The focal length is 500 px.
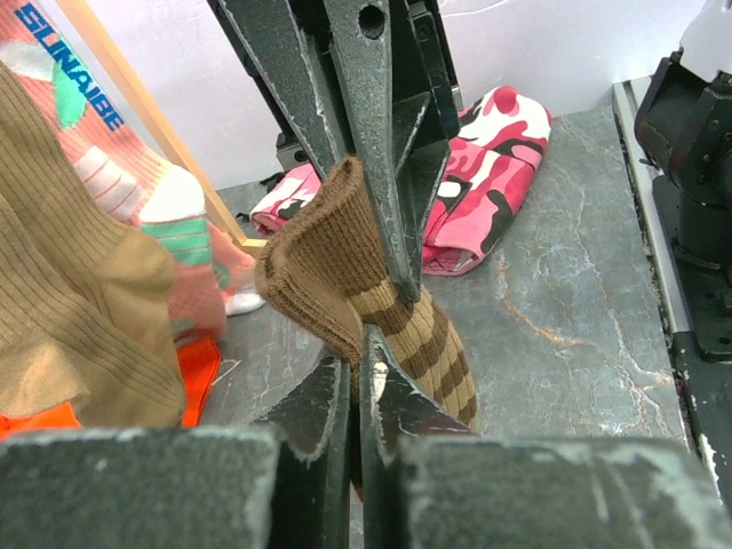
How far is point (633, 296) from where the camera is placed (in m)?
0.379

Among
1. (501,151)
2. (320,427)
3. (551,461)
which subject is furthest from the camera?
(501,151)

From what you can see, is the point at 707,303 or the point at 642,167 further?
the point at 642,167

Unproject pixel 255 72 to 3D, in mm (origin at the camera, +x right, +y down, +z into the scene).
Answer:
(-38, -70, 172)

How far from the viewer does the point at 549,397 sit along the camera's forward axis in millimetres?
346

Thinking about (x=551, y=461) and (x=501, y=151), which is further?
(x=501, y=151)

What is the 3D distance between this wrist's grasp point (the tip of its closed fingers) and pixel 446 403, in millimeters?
49

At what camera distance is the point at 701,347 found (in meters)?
0.323

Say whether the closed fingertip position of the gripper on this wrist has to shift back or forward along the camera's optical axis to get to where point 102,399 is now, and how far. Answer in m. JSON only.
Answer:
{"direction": "forward", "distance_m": 0.148}

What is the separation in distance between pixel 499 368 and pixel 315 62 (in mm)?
291

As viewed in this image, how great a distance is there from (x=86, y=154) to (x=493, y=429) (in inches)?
13.97

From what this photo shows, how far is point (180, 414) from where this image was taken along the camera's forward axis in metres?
0.365

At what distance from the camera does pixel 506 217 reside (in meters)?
0.466

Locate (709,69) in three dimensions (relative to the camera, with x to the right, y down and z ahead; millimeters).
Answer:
(195, -117, 279)

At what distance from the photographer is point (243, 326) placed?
527 millimetres

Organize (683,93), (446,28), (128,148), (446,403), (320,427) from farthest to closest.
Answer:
(446,28), (128,148), (683,93), (446,403), (320,427)

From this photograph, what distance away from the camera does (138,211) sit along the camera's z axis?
1.311 feet

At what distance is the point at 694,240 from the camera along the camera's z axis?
0.353 metres

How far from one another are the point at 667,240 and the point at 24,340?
452 mm

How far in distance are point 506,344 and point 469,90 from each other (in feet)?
1.280

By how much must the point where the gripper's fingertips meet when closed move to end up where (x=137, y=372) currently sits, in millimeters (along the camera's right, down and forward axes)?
(-154, 48, 186)

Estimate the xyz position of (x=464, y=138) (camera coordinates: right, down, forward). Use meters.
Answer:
(0.113, -0.155, 0.566)

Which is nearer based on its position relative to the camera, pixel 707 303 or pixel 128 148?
pixel 707 303

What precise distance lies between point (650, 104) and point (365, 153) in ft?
0.885

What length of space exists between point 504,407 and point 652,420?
0.302 ft

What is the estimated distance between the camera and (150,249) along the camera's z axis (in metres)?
0.355

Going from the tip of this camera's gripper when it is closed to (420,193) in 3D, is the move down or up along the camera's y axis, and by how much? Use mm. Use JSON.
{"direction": "up", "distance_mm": 48}
